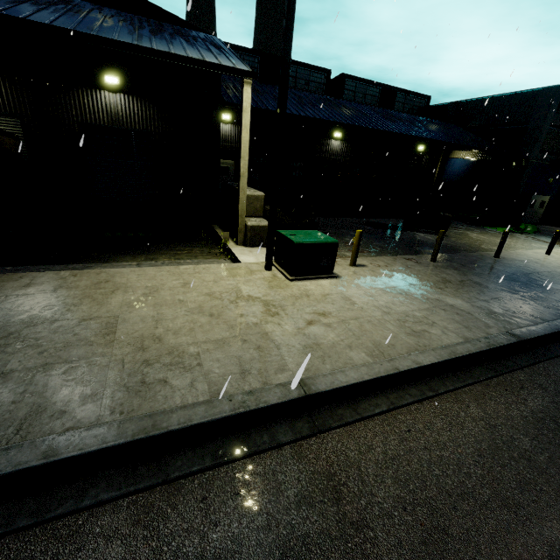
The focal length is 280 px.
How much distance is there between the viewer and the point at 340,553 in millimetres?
2512

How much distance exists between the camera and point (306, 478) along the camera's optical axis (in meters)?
3.09

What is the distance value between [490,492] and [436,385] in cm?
159

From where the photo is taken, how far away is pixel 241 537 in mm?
2551

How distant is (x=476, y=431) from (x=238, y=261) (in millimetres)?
7595

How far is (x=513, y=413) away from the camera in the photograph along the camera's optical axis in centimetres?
426

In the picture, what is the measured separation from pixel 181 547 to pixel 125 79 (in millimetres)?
16017

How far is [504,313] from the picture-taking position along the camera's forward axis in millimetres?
6934

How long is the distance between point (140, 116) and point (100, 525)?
15145 millimetres

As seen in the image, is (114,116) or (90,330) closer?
(90,330)

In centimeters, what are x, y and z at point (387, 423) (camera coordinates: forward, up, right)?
(386, -199, 148)

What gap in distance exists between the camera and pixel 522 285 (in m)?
9.05

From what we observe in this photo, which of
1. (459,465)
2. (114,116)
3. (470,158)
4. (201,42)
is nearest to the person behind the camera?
(459,465)

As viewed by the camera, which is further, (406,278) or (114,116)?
(114,116)

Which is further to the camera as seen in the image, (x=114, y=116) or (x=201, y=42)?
(x=114, y=116)

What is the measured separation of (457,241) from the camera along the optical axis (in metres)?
15.5

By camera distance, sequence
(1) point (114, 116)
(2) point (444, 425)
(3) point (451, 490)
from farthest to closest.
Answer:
(1) point (114, 116), (2) point (444, 425), (3) point (451, 490)

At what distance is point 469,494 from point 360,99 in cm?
3038

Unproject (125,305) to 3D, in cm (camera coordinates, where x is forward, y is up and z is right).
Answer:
(557, -51, -307)

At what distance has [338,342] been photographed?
5098mm

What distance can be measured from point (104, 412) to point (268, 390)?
6.50 ft

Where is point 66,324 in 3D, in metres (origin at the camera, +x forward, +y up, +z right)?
(4.83, -0.76, -3.69)

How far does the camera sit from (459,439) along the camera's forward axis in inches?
147
